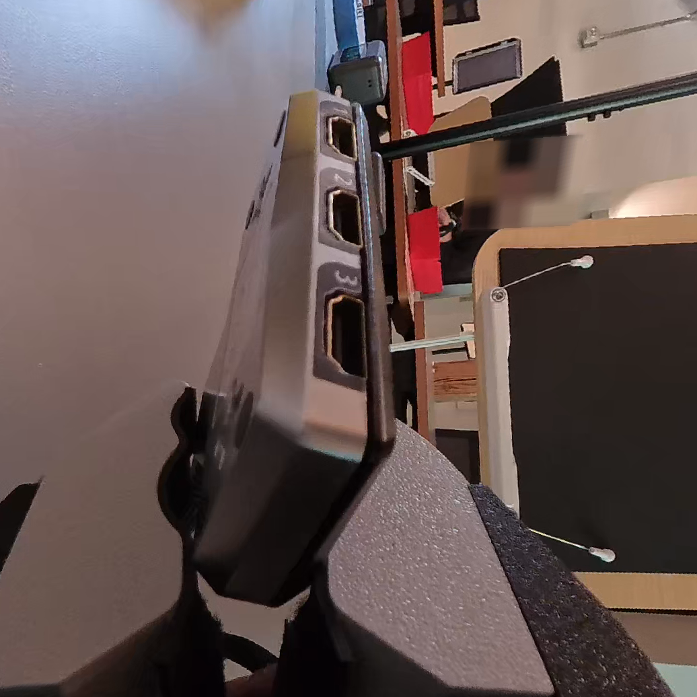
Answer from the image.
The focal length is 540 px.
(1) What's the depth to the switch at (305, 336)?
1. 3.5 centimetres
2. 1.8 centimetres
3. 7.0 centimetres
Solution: 3
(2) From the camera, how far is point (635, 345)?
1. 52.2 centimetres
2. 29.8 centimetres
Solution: 1
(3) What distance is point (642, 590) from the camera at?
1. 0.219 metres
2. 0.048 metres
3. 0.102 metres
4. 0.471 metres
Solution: 4
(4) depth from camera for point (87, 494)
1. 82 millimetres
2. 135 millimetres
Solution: 1
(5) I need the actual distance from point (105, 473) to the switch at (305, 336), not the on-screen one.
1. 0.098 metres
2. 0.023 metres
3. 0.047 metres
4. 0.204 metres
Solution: 3
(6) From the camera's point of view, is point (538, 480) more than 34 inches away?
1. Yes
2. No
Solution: 2
